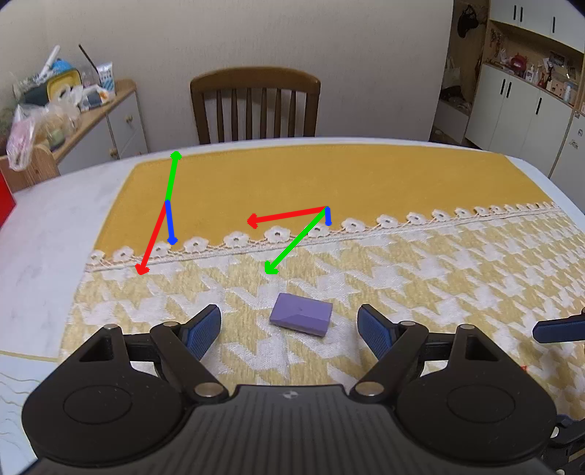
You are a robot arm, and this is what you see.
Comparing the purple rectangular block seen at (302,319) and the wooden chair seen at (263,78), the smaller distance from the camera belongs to the purple rectangular block.
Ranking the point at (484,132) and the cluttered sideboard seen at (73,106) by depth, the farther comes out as the point at (484,132).
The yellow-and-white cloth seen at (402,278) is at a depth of 0.20 meters.
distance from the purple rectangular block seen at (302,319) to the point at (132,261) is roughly 0.15 meters
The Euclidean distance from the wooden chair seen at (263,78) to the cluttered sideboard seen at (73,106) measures 0.59 meters.
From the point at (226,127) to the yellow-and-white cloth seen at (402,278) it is 0.93 meters.
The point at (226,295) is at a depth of 0.19 meters.
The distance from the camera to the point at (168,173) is 0.31 meters.
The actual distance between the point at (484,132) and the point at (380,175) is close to 2.42 meters.
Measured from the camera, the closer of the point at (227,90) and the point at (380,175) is the point at (380,175).
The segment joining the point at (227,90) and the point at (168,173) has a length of 0.70 meters.
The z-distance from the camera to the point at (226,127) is 0.94 meters.
